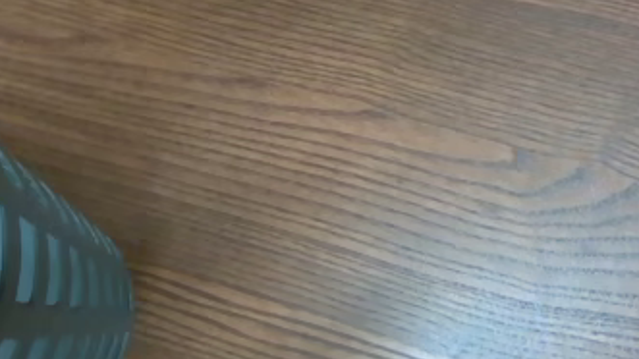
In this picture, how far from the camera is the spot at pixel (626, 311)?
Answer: 13.4 in
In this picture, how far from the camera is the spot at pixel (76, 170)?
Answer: 14.4 in
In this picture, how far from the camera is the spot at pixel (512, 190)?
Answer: 14.1 in
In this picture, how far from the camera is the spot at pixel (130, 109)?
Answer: 14.8 in
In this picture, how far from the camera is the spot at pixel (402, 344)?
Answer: 13.3 in
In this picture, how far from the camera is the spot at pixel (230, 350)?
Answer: 13.4 in
